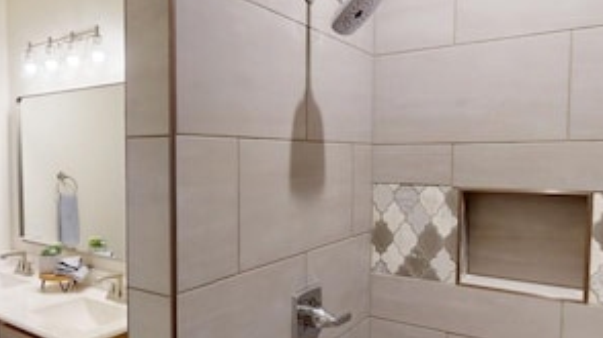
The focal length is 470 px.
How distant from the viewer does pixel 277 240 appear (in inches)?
40.5

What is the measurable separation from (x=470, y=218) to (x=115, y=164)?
5.46ft

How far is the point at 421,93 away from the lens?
1.38 meters

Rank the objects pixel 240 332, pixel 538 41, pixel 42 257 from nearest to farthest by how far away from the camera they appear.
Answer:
pixel 240 332
pixel 538 41
pixel 42 257

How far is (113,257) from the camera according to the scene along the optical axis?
7.52 ft

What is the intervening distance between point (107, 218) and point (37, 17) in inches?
49.4

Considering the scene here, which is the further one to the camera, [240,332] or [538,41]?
[538,41]

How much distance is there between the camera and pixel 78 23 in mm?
2392

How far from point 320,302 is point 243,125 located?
53 centimetres

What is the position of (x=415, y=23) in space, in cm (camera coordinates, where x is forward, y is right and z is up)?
(139, 30, 40)

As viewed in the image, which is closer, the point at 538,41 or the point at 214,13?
the point at 214,13

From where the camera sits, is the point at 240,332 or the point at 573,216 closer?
the point at 240,332

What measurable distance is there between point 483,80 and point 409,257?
0.52 meters

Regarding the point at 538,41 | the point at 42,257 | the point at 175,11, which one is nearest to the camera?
the point at 175,11

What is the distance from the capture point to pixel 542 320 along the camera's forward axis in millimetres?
1247

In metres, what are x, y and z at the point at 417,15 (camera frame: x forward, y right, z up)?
(1.39, 0.31, 0.42)

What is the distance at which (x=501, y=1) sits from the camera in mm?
1283

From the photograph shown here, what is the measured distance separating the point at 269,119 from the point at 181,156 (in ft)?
0.91

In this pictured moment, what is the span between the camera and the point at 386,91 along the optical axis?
1427 millimetres

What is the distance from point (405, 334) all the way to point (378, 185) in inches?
17.3

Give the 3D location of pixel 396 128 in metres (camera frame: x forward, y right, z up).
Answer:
(1.42, 0.26, 0.11)

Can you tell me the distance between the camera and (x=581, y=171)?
1.21m

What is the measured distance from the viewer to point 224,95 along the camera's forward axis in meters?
0.86
